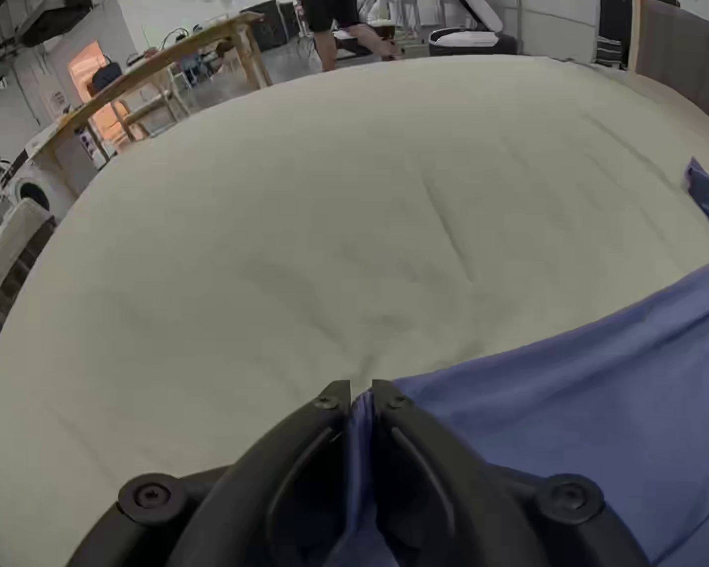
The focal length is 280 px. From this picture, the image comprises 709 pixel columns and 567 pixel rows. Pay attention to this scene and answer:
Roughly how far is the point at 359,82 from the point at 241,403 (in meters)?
0.617

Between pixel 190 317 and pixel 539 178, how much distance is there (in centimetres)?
34.8

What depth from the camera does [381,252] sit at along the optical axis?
210 mm

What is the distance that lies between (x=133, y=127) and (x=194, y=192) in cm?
284.3

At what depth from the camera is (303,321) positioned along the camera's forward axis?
188 millimetres

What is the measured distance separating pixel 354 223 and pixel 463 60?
667 mm

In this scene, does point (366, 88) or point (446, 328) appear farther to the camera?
point (366, 88)

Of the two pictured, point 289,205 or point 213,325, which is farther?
point 289,205

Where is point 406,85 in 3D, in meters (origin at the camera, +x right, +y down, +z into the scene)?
(0.100, -0.378, 0.444)

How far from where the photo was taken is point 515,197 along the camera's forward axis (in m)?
0.218

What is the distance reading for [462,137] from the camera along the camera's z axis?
29.2 cm

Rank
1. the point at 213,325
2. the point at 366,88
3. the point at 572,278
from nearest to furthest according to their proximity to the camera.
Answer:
the point at 572,278
the point at 213,325
the point at 366,88

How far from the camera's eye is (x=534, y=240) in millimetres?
188

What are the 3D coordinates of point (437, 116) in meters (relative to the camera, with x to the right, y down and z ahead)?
(0.117, -0.232, 0.337)

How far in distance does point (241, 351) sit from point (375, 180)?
7.79 inches

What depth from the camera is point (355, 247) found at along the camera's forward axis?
0.219 metres

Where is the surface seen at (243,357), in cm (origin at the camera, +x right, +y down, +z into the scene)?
(-7.6, 5.2, 18.0)

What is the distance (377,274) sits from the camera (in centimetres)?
19.9

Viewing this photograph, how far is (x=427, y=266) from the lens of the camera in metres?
0.195

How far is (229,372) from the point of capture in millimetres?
175

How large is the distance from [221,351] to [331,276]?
0.098 meters

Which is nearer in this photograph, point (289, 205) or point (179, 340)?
point (179, 340)

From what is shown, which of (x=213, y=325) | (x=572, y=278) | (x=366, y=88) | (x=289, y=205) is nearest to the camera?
(x=572, y=278)
